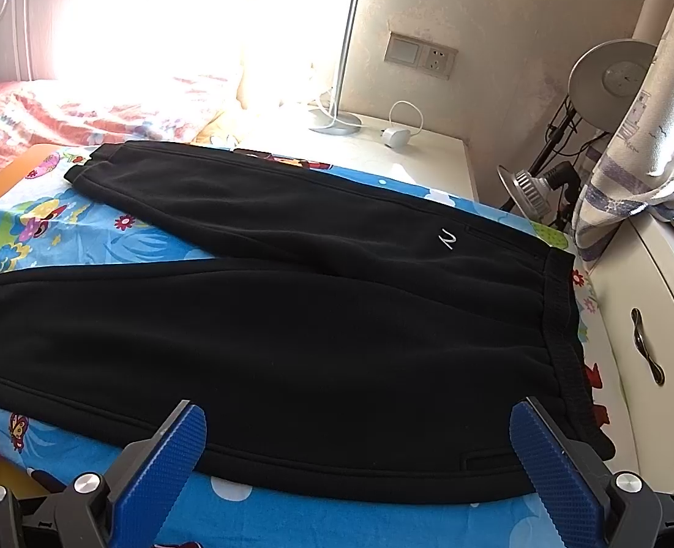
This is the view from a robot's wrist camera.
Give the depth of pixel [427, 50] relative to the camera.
32.2 inches
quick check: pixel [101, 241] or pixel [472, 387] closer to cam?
pixel [472, 387]
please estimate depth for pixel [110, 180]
21.6 inches
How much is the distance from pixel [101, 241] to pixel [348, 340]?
14.4 inches
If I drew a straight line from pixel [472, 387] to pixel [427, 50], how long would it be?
32.9 inches
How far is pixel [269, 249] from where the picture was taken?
17.1 inches
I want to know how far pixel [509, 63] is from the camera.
30.9 inches
